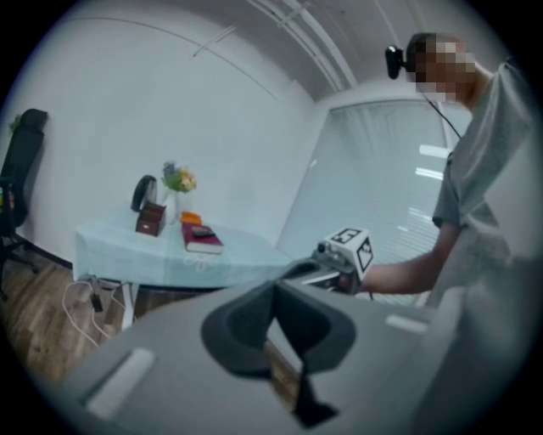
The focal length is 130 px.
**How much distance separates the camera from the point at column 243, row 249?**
79.9 centimeters

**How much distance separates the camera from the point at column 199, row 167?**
86.1 centimeters

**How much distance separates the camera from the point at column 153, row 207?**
48.5 centimeters

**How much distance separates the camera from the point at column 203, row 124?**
77.6 centimeters

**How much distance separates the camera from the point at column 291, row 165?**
130.9 centimeters

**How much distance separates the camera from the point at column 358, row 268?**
18.0 centimeters

